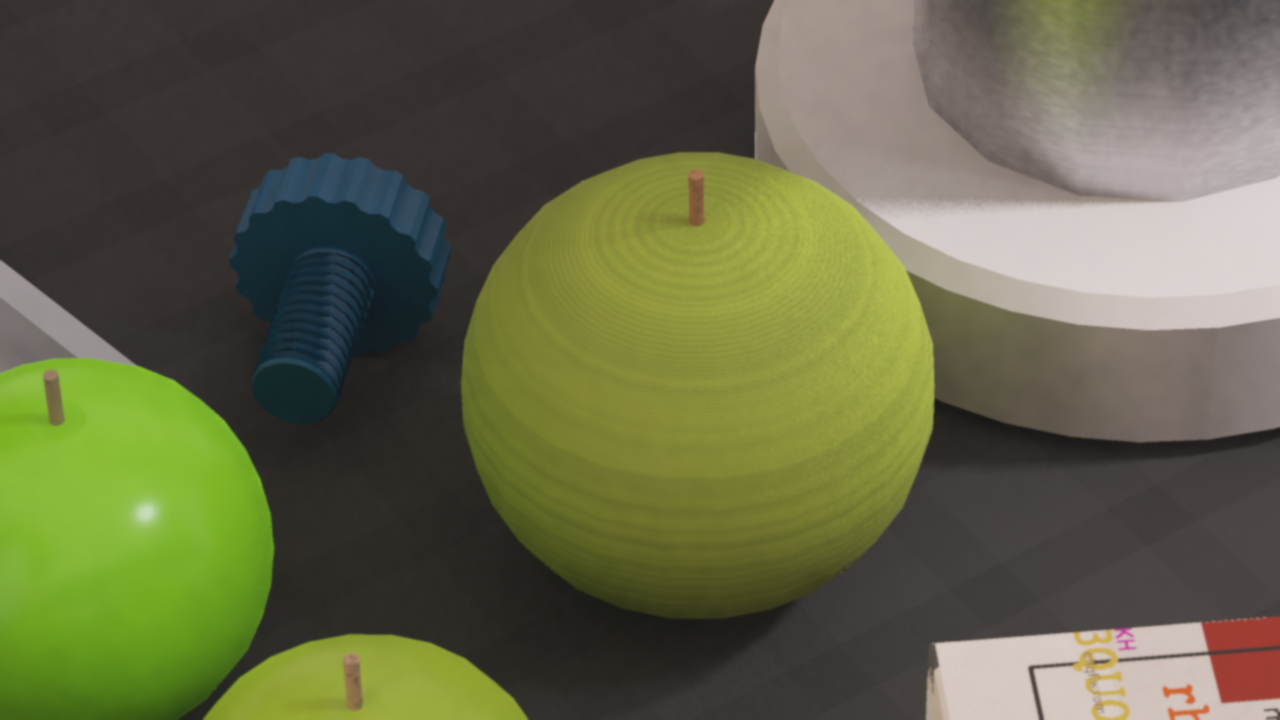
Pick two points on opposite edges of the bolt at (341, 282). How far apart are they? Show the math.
Physical size ~ 3.7 cm
Edges: (249, 299), (446, 265)
Size in pixels = sqrt((446 - 249)**2 + (299 - 265)**2) = 200 px
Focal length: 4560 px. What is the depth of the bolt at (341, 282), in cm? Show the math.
Depth = focal length * physical size / size in pixels = 4560 * 3.7 / 200 = 84.4 cm
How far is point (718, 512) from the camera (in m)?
0.739
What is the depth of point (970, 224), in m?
0.805
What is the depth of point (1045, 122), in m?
0.804
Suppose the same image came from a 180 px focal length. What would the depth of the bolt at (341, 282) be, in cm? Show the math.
Depth = focal length * physical size / size in pixels = 180 * 3.7 / 200 = 3.3 cm
